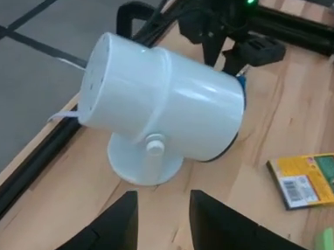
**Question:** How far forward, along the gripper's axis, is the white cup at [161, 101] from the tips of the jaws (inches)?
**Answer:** ~6.4 inches

